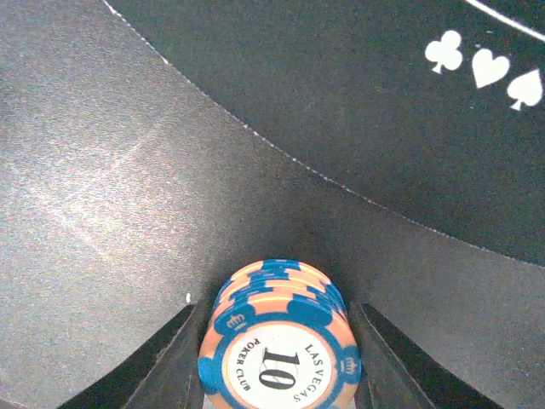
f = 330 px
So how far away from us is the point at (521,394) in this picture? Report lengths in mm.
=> roughly 104 mm
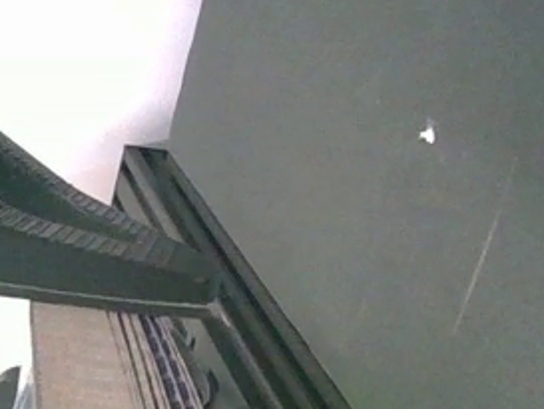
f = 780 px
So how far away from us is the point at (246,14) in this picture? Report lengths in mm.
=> roughly 449 mm
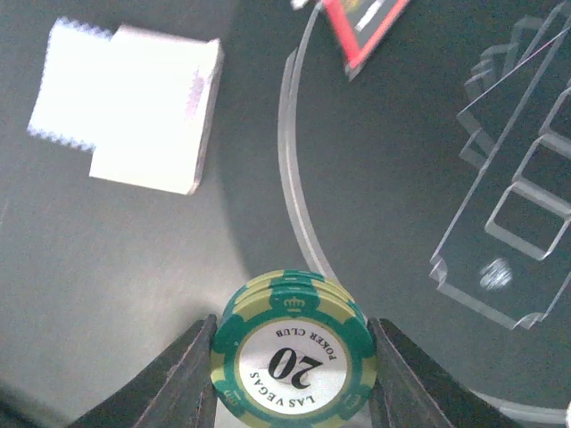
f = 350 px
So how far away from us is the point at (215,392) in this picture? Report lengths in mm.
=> roughly 57 mm
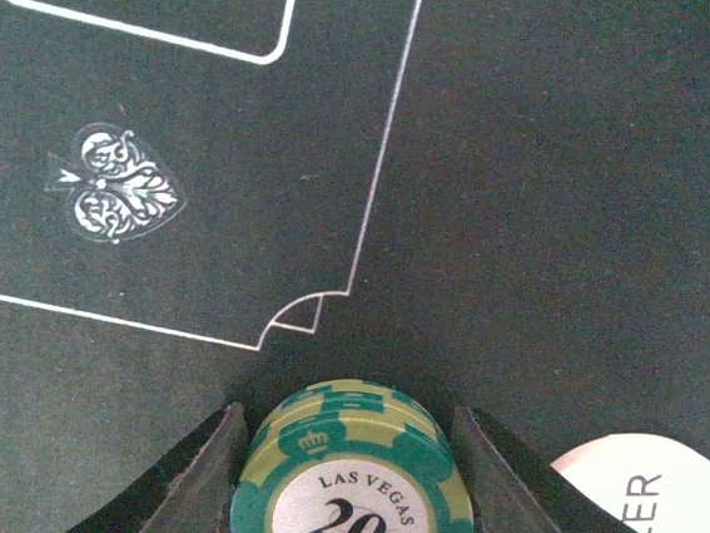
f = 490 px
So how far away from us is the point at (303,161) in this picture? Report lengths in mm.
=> roughly 84 mm
